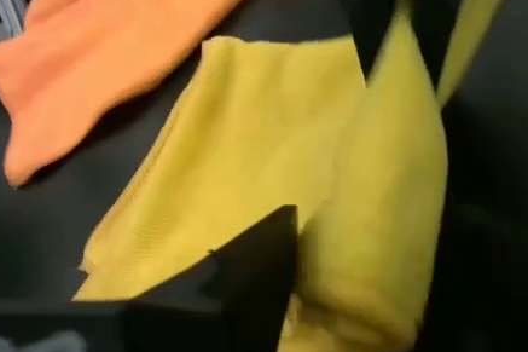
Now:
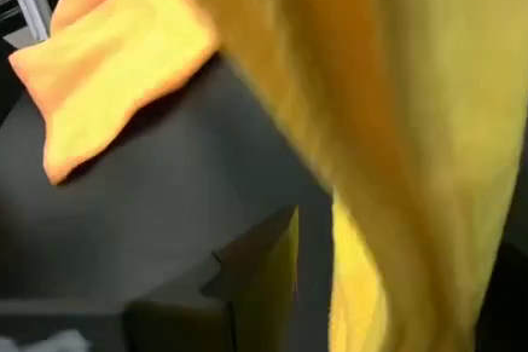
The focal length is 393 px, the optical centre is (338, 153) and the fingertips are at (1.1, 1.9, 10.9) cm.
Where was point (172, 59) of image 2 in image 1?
[148, 58]
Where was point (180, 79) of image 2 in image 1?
[154, 79]
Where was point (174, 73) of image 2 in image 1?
[149, 73]
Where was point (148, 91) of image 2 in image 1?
[120, 90]
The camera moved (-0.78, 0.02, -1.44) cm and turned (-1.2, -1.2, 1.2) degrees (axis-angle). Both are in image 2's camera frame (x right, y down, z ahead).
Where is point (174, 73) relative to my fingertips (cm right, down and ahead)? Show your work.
Match in image 1: (149, 73)
Lens distortion: small, but there's too little parallax to triangulate reliably
Depth by eye ≈ 29.1 cm
Right of the camera = (x − centre x) × depth ÷ focal length = (174 − 338) × 29.1 ÷ 393 = -12.1 cm
Down from the camera = (y − centre y) × depth ÷ focal length = (73 − 153) × 29.1 ÷ 393 = -5.9 cm
Offset = (right, down, depth) − fingertips = (-12.1, -5.9, 29.1) − (1.1, 1.9, 10.9) = (-13.2, -7.8, 18.2) cm
If I closed now, would that point be between the fingertips? no
